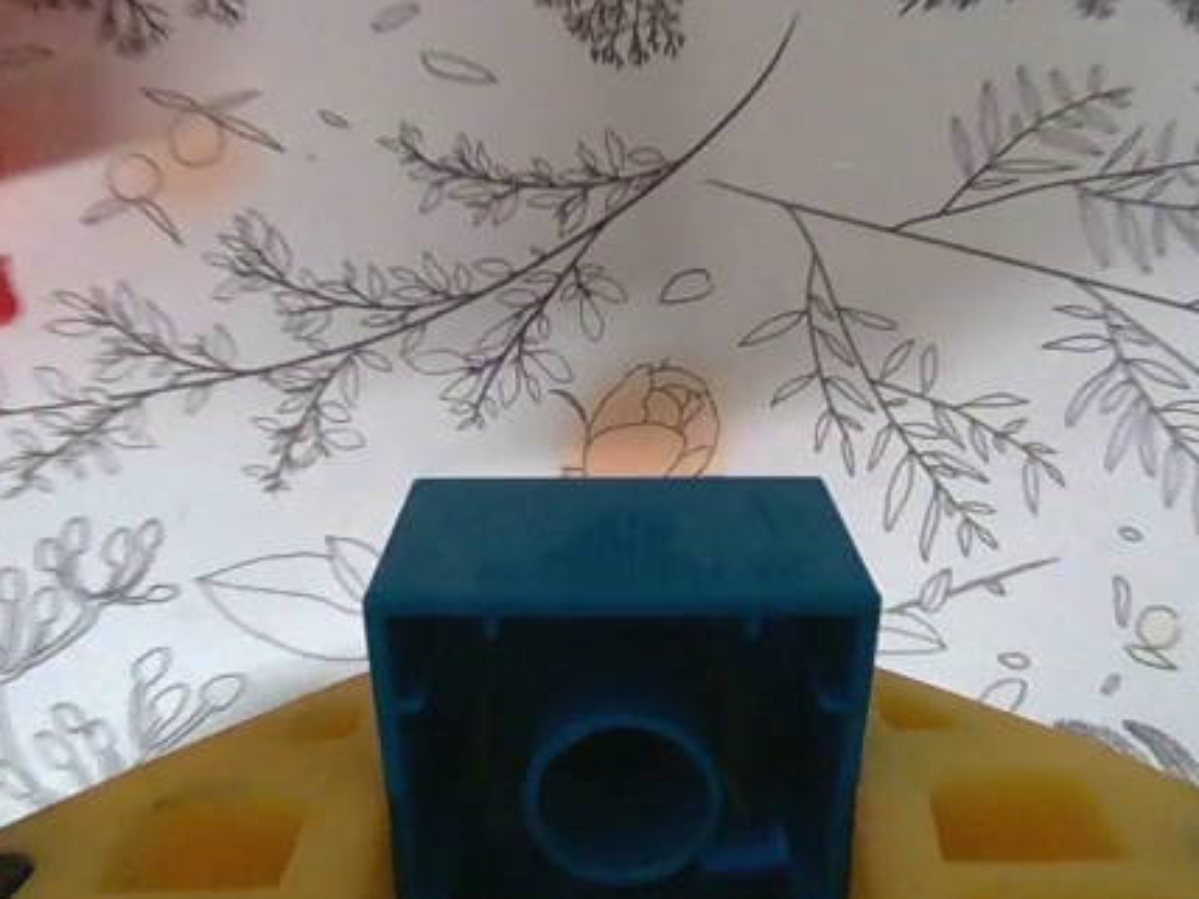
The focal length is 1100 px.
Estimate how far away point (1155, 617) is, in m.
0.146
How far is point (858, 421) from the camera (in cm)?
14.1
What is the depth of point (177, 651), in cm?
14.2
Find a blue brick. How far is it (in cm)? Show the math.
Position in the image: (623, 667)
Edge pixels: (379, 730), (861, 730)
Apparent size = 861 - 379 = 482 px
True size ≈ 3.0 cm
Distance from the camera = focal length · true size / apparent size = 1100 · 3.0 / 482 = 6.8 cm
